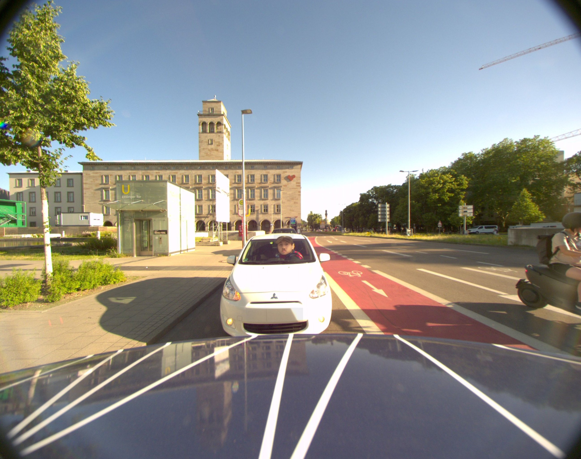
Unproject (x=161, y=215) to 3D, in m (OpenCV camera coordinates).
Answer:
(-7.19, -0.87, 11.28)

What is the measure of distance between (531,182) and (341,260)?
70.8 meters

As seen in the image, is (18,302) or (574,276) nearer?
(574,276)

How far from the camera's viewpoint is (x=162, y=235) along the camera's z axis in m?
11.3

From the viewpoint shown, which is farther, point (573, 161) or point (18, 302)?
point (573, 161)

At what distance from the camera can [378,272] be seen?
765 centimetres

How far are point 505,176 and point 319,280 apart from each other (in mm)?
73277

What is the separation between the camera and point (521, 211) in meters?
26.6

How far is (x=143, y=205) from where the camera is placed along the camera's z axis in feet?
36.7

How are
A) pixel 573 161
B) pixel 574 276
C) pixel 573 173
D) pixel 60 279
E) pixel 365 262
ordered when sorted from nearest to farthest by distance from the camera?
1. pixel 574 276
2. pixel 60 279
3. pixel 365 262
4. pixel 573 161
5. pixel 573 173

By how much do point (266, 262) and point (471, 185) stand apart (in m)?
77.8

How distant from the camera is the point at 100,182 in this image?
5498 centimetres

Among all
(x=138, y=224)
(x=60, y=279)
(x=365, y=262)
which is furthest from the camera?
(x=138, y=224)

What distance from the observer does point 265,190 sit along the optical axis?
60.9 m

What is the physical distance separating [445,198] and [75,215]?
84.6 metres

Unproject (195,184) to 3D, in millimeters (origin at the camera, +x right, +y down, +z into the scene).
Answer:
(-26128, -12834, 55422)

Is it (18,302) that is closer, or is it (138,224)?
(18,302)

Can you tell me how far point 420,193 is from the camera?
5510cm

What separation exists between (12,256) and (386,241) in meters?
27.6

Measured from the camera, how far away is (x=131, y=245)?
1150 cm

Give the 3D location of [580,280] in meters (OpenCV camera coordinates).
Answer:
(4.25, 0.71, 3.00)

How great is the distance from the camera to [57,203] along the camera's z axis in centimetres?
5827

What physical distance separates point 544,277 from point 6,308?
9577 millimetres
